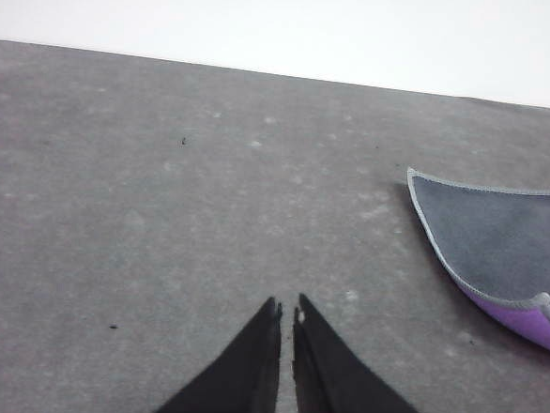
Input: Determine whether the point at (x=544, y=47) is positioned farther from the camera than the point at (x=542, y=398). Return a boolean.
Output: True
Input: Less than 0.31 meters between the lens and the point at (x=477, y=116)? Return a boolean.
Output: False
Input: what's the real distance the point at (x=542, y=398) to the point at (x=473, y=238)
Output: 0.153 meters.
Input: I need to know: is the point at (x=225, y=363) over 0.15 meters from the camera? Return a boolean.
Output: False
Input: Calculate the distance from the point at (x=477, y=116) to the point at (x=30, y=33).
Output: 0.696 meters.
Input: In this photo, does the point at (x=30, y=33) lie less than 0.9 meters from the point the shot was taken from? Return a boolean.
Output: True
